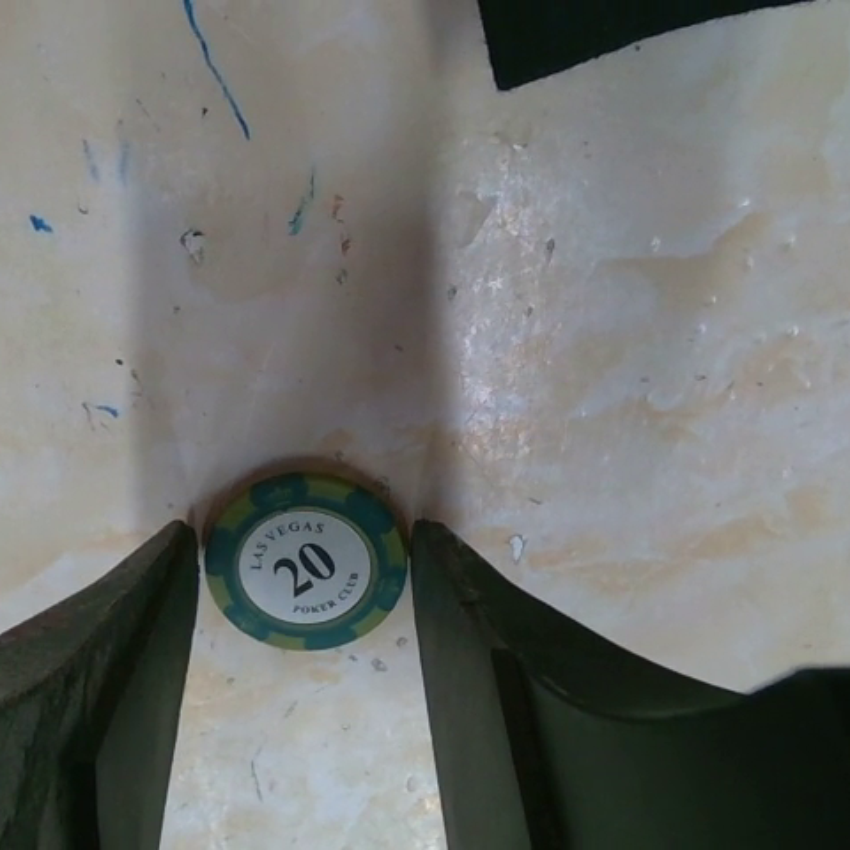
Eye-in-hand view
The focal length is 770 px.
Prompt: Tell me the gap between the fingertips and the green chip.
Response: 0.6 cm.

